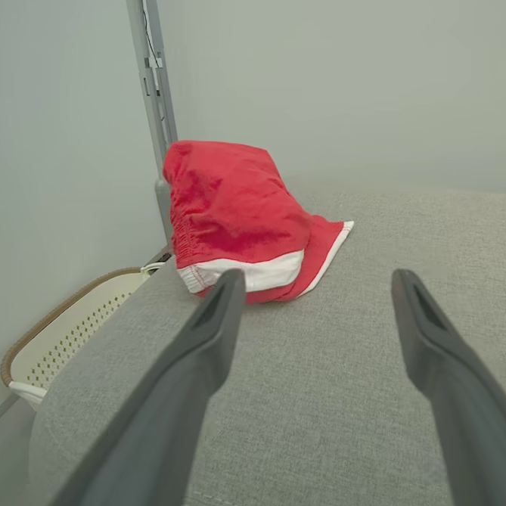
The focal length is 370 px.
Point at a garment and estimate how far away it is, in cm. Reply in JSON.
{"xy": [246, 229], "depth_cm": 30.2}
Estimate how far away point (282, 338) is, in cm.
28.4
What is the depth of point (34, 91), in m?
0.530
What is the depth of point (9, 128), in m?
0.503
